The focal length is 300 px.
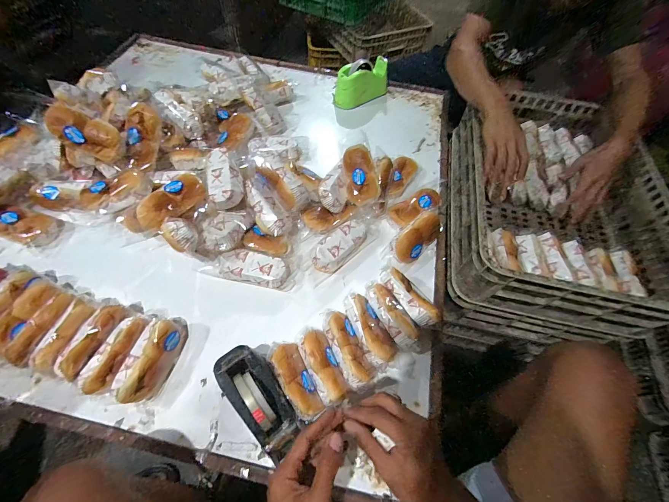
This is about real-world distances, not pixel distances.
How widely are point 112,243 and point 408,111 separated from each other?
93.6 centimetres

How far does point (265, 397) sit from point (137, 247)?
0.471 m

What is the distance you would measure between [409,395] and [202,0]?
1.709m

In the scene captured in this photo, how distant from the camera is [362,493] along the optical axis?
1.566 ft

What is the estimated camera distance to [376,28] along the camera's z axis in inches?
54.34

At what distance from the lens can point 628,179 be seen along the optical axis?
72.1 cm

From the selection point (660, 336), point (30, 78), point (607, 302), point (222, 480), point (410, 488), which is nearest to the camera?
point (410, 488)

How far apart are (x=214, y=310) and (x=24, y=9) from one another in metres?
1.342

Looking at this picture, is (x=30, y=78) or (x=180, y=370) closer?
(x=180, y=370)

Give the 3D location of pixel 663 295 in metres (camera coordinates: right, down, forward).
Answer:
(0.873, 0.119, 0.787)

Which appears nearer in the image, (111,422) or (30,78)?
(111,422)

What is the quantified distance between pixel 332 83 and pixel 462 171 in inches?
23.05

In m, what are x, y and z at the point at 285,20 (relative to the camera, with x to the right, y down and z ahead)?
(-0.230, -1.074, 1.382)

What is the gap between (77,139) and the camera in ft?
1.983

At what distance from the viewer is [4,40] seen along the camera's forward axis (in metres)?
1.006

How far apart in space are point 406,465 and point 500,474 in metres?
0.202

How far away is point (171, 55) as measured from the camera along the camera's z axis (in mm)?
1078

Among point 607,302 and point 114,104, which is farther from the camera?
point 114,104

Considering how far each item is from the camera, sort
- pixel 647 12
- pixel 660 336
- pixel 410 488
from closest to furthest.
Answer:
pixel 410 488 → pixel 647 12 → pixel 660 336

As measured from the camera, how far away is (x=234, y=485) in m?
0.470

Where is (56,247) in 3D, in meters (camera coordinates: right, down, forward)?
(-0.621, -0.007, 0.661)

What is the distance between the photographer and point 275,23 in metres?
1.391

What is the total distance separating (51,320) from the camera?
0.537 metres
